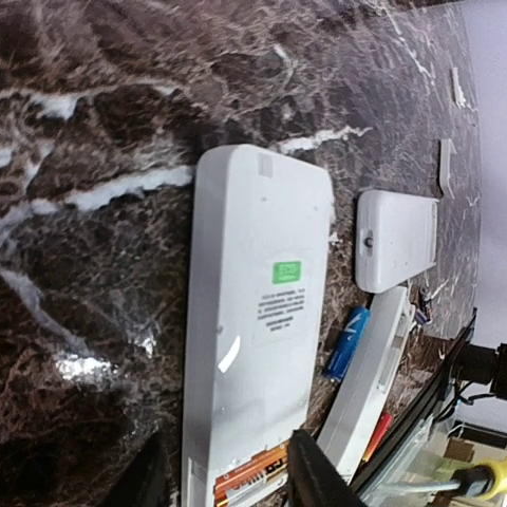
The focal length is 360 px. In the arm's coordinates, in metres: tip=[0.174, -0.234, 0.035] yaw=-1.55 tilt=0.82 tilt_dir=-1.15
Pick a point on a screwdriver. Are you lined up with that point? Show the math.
Screwdriver: at (488, 480)
Where the gripper would land if lowered straight down: (200, 430)
Offset right in the image ≈ 0.081 m
Offset up in the image ≈ -0.044 m
Image right, in the arm's axes = (cos(yaw), sin(yaw)) = (cos(-1.55), sin(-1.55)) = (0.021, -1.000)
Image up, in the arm's axes = (-sin(yaw), cos(yaw)) = (1.000, 0.021)
Move = offset right × image right + offset up × image up = 0.081 × (0.021, -1.000) + (-0.044) × (1.000, 0.021) = (-0.042, -0.082) m
Target = tip + move = (0.174, -0.234) + (-0.042, -0.082) = (0.132, -0.316) m
Length of the move = √((-0.042)² + (-0.082)²) = 0.092 m
Lined up (within 0.02 m)? 0.092 ≥ 0.02, so no
